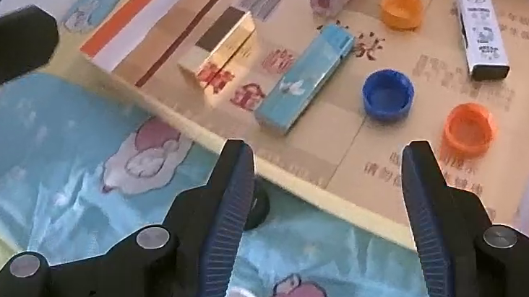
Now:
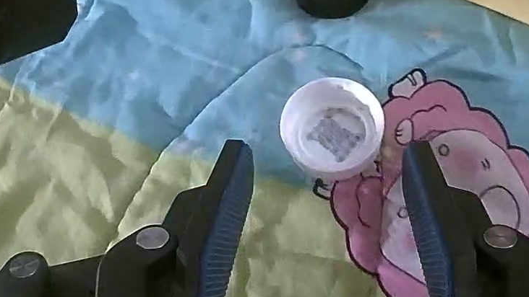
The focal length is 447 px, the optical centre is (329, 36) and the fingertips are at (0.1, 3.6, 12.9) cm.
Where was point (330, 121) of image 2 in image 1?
out of view
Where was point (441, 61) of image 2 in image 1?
[311, 272]
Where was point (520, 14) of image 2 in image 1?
[380, 231]
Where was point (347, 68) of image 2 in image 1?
[248, 270]
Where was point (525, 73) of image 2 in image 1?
[371, 282]
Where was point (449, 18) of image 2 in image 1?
[324, 234]
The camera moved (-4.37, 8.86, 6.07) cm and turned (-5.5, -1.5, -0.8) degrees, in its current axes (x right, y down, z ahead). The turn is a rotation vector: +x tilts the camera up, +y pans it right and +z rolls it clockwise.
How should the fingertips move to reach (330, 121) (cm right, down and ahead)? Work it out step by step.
Same point in image 1: out of view, so can't triangulate
Depth ≈ 13.8 cm
Right of the camera = (x - centre x) × depth / focal length = (330 - 329) × 13.8 / 447 = 0.0 cm
Down from the camera = (y - centre y) × depth / focal length = (121 - 36) × 13.8 / 447 = 2.6 cm
Offset = (right, down, depth) - fingertips = (0.0, 2.6, 13.8) - (0.1, 3.6, 12.9) = (-0.1, -1.0, 0.9) cm
Between the fingers? maybe
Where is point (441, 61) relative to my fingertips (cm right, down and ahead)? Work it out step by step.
Same point in image 1: (311, 272)
Lens distortion: too large to triangulate
Depth ≈ 15.1 cm
Right of the camera = (x - centre x) × depth / focal length = (441 - 329) × 15.1 / 447 = 3.8 cm
Down from the camera = (y - centre y) × depth / focal length = (61 - 36) × 15.1 / 447 = 0.8 cm
Offset = (right, down, depth) - fingertips = (3.8, 0.8, 15.1) - (0.1, 3.6, 12.9) = (3.7, -2.8, 2.2) cm
Between the fingers? no
